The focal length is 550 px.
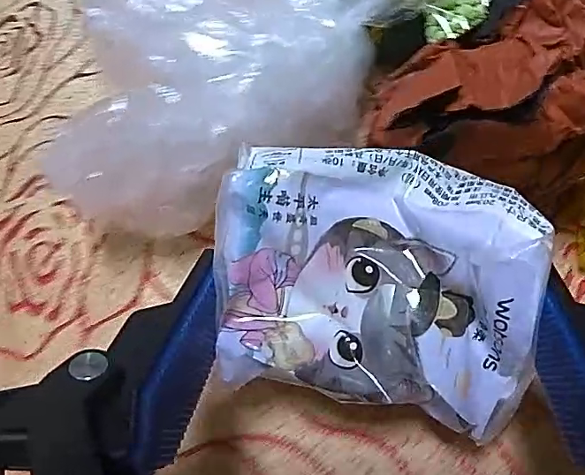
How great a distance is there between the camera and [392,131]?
5.29 inches

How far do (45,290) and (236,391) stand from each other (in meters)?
0.07

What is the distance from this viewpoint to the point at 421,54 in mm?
136

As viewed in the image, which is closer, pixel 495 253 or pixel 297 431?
pixel 495 253

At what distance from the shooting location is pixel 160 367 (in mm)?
84

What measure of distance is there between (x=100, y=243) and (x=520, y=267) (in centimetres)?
13.4

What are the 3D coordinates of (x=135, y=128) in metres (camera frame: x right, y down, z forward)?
(-0.041, -0.027, 0.134)

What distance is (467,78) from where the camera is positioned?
0.12 m

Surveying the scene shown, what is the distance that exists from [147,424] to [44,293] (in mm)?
110

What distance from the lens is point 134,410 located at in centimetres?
7.6

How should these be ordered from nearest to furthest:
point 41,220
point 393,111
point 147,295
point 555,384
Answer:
point 555,384 < point 393,111 < point 147,295 < point 41,220

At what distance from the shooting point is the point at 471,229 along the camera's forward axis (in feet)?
0.32

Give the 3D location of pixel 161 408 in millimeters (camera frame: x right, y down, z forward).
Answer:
(-21, 27, 82)

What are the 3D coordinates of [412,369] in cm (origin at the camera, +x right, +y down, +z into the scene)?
(2.3, 2.7, 10.7)

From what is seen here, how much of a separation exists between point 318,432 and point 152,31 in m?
0.11

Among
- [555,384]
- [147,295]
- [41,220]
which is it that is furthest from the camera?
[41,220]

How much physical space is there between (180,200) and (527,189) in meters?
0.09

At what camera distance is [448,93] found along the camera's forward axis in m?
0.13

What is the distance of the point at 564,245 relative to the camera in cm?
15.3

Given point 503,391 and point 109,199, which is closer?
point 503,391

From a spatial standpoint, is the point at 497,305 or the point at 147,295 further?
the point at 147,295

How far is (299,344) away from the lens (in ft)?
0.36

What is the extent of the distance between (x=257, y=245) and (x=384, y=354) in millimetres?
33
